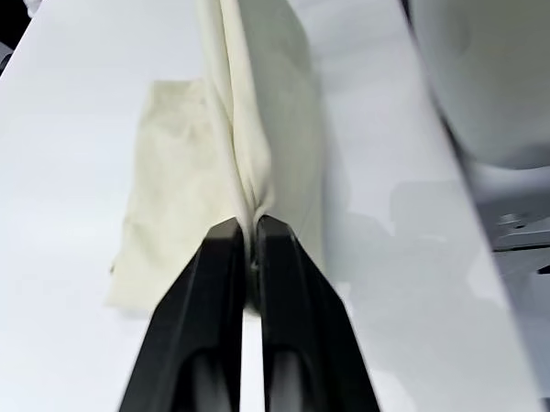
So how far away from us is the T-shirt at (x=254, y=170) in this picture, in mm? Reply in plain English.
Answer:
Relative to the camera, the T-shirt at (x=254, y=170) sits at a depth of 96 millimeters.
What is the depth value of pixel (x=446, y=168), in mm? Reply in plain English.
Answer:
The z-distance from the camera to pixel (x=446, y=168) is 204 millimeters.
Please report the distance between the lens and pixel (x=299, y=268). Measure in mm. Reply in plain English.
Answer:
Relative to the camera, pixel (x=299, y=268) sits at a depth of 65 millimeters.
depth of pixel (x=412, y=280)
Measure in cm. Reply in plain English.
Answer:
The distance between the lens and pixel (x=412, y=280) is 17.5 centimeters.
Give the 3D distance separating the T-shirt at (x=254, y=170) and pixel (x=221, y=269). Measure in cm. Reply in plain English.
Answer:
Between the T-shirt at (x=254, y=170) and pixel (x=221, y=269), the distance is 4.1 centimeters.
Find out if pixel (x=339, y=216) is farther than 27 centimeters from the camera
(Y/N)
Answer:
N
